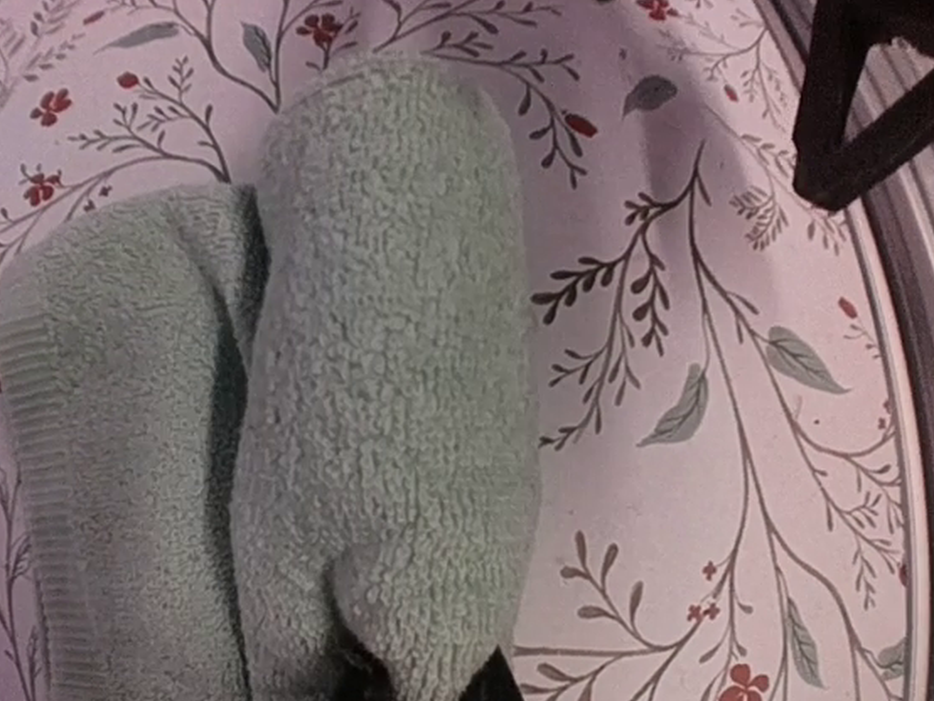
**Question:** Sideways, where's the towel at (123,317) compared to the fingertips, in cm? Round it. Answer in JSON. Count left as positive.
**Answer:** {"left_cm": 7}

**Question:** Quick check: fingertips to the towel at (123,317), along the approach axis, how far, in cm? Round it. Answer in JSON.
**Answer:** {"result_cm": 4}

